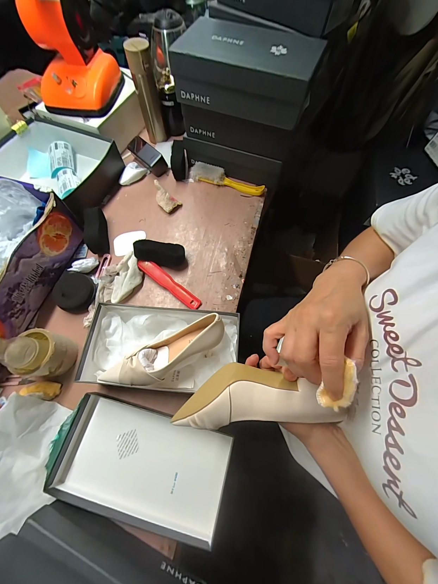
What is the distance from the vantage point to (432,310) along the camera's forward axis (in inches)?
7.75

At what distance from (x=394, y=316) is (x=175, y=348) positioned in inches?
14.08

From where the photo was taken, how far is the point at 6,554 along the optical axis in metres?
0.293

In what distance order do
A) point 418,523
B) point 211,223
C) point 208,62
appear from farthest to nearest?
point 211,223 → point 208,62 → point 418,523

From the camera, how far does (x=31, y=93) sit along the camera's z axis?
0.692 m

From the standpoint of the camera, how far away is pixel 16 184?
473 mm

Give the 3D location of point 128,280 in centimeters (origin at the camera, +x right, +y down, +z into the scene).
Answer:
(-21.8, -2.7, 53.9)

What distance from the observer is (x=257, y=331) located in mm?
563

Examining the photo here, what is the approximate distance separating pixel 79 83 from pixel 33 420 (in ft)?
2.677

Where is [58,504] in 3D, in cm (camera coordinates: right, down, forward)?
(-27.0, 35.8, 37.5)

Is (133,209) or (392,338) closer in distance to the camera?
(392,338)

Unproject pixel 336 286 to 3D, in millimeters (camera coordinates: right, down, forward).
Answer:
(130, -6, 247)

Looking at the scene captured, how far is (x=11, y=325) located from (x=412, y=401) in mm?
677

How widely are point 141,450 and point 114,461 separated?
5.3 centimetres

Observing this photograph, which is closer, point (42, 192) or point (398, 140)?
point (42, 192)

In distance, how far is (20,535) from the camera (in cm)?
32.2

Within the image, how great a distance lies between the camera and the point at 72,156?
692 mm

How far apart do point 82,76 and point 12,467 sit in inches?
35.91

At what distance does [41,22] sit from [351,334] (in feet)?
3.044

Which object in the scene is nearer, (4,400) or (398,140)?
(4,400)

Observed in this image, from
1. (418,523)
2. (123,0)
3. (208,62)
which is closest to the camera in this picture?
(418,523)

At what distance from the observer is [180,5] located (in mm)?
766

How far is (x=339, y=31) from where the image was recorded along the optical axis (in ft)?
1.716
